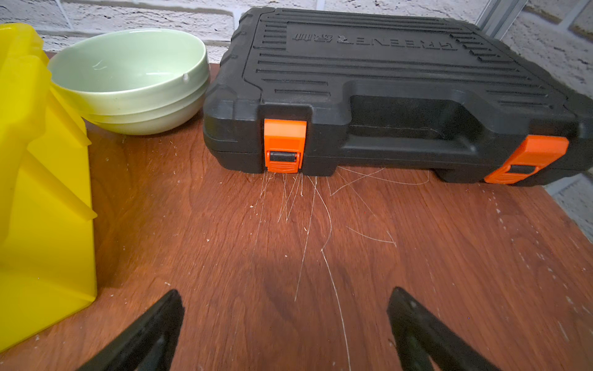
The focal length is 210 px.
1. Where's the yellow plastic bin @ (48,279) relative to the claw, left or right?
left
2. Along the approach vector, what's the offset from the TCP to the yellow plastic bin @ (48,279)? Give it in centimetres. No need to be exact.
2
